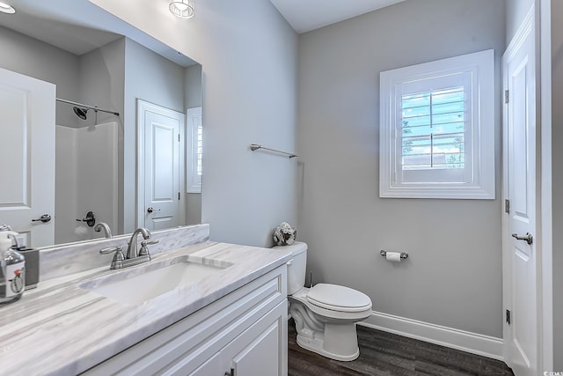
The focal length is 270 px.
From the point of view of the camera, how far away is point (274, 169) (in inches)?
90.0

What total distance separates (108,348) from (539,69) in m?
1.92

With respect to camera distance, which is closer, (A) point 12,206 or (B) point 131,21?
(A) point 12,206

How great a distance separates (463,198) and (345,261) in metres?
1.05

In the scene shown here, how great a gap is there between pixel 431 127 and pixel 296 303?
67.0 inches

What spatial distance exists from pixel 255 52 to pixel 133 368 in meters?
2.02

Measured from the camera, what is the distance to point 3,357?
0.49m

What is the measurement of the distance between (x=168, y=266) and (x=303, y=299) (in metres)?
1.17

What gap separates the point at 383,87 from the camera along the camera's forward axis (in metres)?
2.24

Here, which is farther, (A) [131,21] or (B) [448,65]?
(B) [448,65]

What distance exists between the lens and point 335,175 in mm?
2461

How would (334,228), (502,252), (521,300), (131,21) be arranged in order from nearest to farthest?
(131,21), (521,300), (502,252), (334,228)

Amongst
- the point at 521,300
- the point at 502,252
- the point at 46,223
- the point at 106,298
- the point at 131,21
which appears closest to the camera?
the point at 106,298

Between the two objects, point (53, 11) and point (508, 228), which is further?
point (508, 228)

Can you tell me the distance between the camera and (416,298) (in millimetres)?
2145

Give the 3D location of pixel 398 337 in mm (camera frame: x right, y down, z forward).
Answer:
(925, 1178, 2139)

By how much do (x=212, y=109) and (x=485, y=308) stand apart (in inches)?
91.2

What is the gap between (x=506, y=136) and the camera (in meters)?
1.78

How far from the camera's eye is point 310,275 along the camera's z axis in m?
2.57

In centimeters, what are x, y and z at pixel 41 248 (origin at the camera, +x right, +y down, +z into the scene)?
(-81, 21, 92)

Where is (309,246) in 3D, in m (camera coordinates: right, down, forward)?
(0.26, 0.55, 2.59)

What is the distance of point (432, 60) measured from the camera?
209cm

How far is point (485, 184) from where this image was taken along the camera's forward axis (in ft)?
6.24
